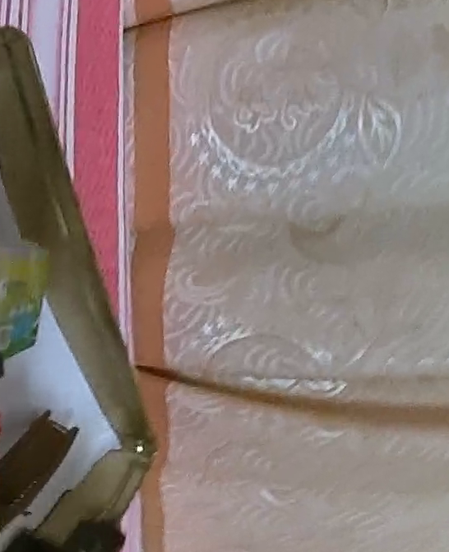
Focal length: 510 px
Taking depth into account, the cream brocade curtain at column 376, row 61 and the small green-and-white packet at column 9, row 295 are 24.9 centimeters apart.
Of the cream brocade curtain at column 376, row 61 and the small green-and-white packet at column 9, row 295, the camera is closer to the small green-and-white packet.
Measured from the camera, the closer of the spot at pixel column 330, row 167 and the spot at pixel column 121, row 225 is the spot at pixel column 330, row 167.
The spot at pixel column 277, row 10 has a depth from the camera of 30.4 centimeters.
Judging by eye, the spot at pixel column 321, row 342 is 33.9 centimeters from the camera.
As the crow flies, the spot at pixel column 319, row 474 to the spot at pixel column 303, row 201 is 20.1 centimeters.
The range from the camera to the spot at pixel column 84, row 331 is 28.0 centimeters.
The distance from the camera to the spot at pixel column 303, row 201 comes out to 32.1 centimeters.
